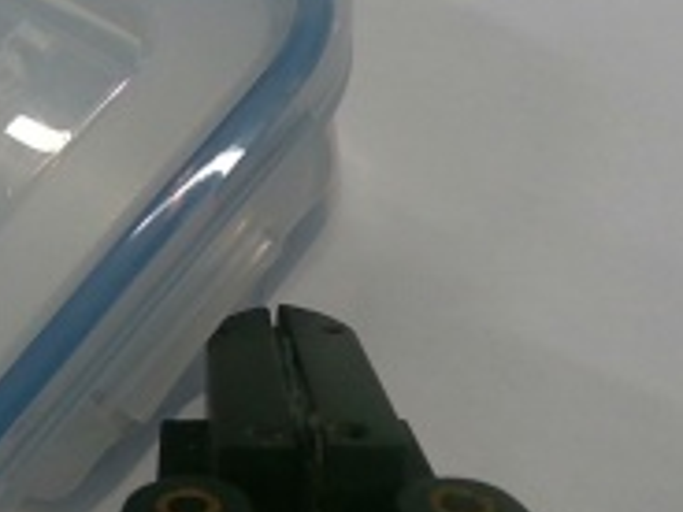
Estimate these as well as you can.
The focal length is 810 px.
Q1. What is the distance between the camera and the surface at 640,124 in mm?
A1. Maybe 147 millimeters.

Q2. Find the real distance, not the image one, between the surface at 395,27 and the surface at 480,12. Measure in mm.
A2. roughly 15 millimeters

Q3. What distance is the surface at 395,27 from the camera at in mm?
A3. Looks like 159 millimeters.

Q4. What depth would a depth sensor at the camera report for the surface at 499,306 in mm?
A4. It's 136 millimeters away.

